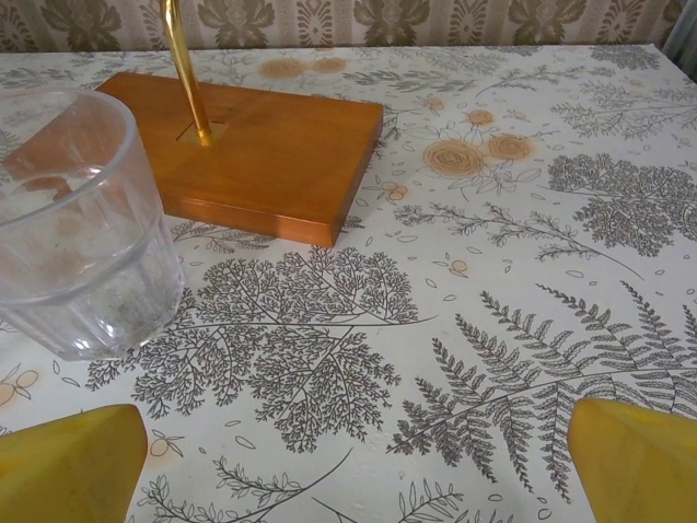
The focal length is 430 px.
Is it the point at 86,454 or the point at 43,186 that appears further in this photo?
the point at 43,186

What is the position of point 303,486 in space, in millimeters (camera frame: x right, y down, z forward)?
(-16, 83, 156)

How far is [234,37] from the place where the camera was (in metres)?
0.401

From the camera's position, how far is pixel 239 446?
0.165 metres

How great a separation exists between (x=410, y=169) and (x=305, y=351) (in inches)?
5.66

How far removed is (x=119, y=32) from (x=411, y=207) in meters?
0.347

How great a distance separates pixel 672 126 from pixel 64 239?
0.376 metres

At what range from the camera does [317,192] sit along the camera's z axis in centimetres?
23.7

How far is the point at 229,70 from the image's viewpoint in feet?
1.202

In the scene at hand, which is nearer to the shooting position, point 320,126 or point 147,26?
point 320,126

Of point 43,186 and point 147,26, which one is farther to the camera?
point 147,26

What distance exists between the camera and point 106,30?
399 millimetres

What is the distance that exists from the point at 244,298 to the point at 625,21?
1.406 ft

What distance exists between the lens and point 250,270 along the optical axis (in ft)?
0.730

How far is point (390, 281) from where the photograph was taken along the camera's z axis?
0.217 m

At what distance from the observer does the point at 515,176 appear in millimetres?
270

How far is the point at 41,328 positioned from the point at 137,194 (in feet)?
0.214

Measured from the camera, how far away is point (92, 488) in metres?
0.077

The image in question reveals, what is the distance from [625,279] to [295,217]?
17.3cm

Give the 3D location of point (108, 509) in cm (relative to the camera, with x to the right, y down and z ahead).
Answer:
(-4.6, 4.8, 8.1)

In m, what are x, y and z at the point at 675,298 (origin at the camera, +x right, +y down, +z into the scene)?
(0.162, 0.018, 0.207)

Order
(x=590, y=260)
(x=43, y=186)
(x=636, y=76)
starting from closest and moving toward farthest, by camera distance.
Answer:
(x=43, y=186)
(x=590, y=260)
(x=636, y=76)

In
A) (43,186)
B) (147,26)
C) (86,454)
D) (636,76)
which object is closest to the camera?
(86,454)
